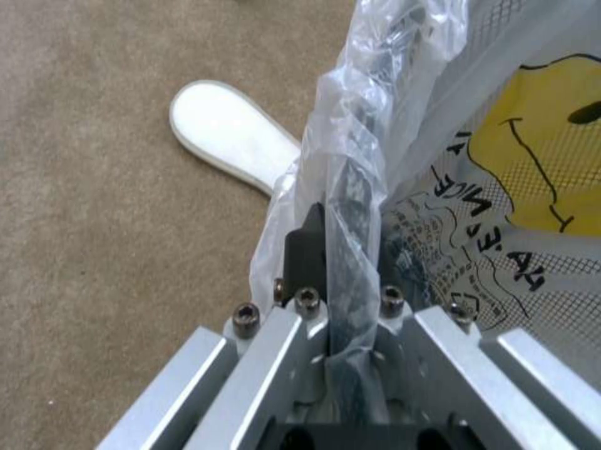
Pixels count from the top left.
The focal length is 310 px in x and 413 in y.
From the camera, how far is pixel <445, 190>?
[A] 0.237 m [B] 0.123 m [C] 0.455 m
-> [A]
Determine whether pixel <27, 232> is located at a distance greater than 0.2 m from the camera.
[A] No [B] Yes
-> [B]
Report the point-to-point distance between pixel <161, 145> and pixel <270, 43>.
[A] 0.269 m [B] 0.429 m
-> [A]
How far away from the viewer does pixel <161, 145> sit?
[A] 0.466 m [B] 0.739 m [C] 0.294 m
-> [A]
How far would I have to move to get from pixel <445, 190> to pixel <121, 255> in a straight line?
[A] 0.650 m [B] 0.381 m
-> [B]
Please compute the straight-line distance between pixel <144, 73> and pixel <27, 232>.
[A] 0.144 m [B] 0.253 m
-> [B]
